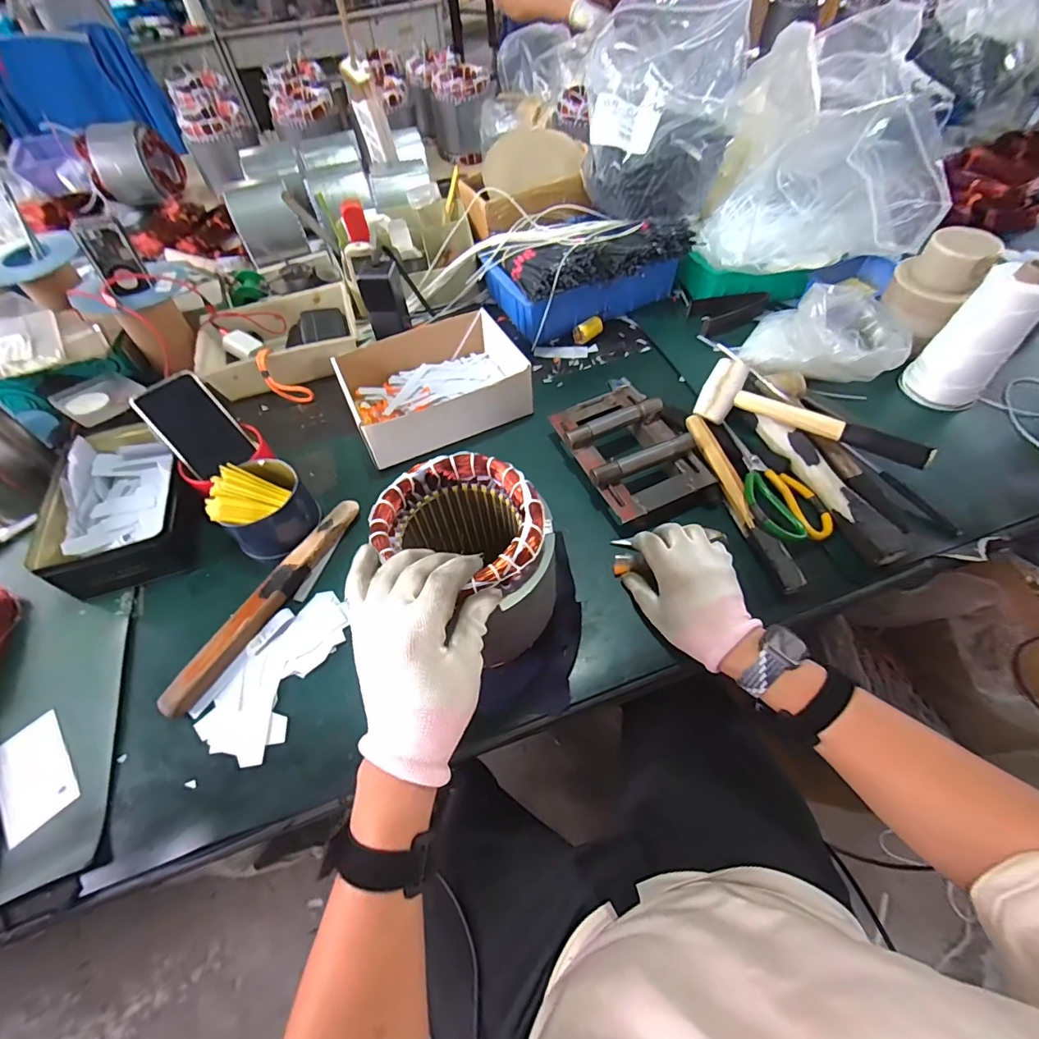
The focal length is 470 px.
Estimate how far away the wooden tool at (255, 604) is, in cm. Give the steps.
Opposite edges: (357, 502), (163, 715)
Physical size across the line of sight ≈ 31.8 cm
Apparent size = sqrt((357 - 163)^2 + (715 - 502)^2) = 288 px
Depth = focal length * physical size / apparent size = 470 * 31.8 / 288 = 51.9 cm
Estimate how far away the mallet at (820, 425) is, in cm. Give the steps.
Opposite edges: (711, 371), (924, 468)
Physical size across the line of sight ≈ 29.3 cm
Apparent size = sqrt((924 - 711)^2 + (468 - 371)^2) = 234 px
Depth = focal length * physical size / apparent size = 470 * 29.3 / 234 = 58.9 cm
